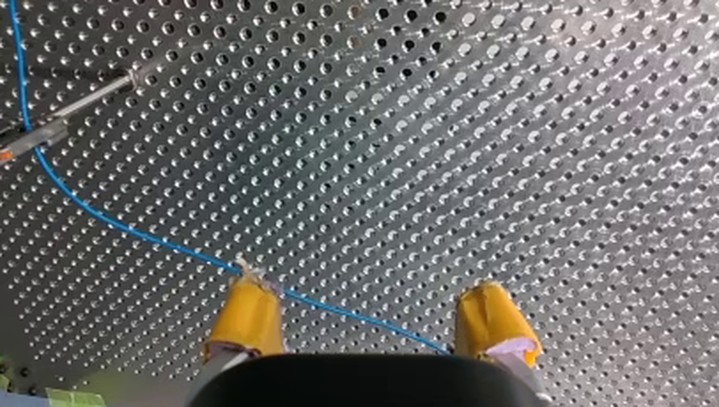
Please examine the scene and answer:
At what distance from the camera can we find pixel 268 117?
42.0cm

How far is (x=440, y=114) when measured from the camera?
0.400 m

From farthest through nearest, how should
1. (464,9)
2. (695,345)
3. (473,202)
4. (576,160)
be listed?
(695,345) → (473,202) → (576,160) → (464,9)

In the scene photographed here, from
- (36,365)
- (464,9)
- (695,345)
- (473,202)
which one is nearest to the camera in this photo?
(464,9)

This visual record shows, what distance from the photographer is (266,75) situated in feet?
1.330

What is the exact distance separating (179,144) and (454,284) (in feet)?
0.856

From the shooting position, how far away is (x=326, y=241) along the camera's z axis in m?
0.464

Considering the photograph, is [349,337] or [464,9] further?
[349,337]

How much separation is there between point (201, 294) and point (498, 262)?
279 mm

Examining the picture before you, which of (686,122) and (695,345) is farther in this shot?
(695,345)

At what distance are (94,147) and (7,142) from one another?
6.60 inches

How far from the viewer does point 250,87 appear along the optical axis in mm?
415

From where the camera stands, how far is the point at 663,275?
432mm

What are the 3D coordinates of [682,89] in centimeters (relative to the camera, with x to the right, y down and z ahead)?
(22.1, -7.8, 36.7)

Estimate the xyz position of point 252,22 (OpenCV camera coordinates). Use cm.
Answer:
(-7.7, -13.1, 39.0)

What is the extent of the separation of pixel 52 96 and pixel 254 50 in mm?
179

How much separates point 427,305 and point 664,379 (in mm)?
224

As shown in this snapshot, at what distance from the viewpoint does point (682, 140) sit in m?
0.382

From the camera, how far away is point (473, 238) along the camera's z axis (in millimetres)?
442

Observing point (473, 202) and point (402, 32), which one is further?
point (473, 202)

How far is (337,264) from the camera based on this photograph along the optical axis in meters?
0.473

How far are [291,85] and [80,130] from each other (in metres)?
0.188

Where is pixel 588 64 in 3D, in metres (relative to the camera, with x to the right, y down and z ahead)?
(0.157, -0.095, 0.369)
